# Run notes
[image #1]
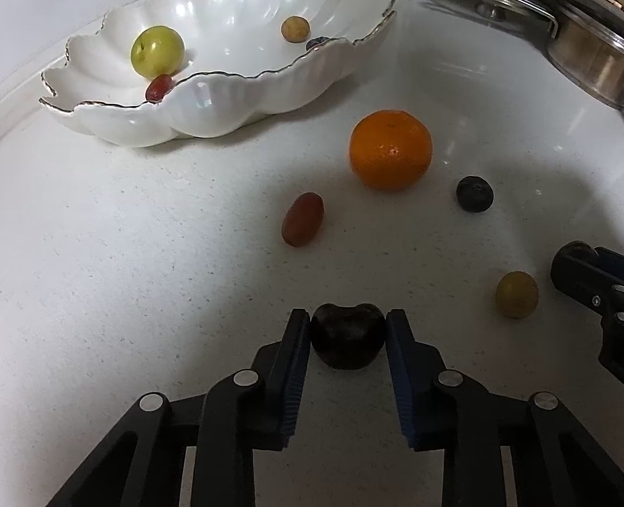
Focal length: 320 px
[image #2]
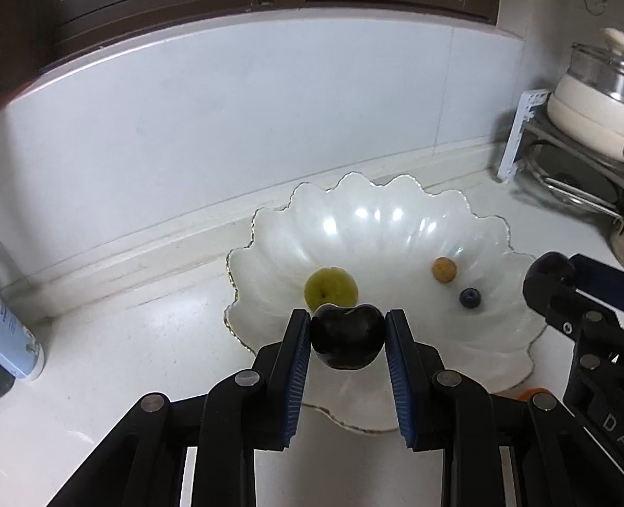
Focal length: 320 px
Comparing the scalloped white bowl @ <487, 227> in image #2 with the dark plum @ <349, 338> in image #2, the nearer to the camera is the dark plum.
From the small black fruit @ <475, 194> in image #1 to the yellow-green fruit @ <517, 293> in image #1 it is 0.06 m.
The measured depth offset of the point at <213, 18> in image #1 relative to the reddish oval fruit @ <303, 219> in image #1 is 0.12 m.
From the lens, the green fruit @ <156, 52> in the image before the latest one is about 0.20 m away.
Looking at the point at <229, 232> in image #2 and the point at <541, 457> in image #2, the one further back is the point at <229, 232> in image #2.
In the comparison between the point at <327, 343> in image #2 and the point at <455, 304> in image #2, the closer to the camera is the point at <327, 343> in image #2.
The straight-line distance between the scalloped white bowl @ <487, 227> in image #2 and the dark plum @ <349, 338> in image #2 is 0.27 m.
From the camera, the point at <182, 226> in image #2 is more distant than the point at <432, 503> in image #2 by 0.16 m.
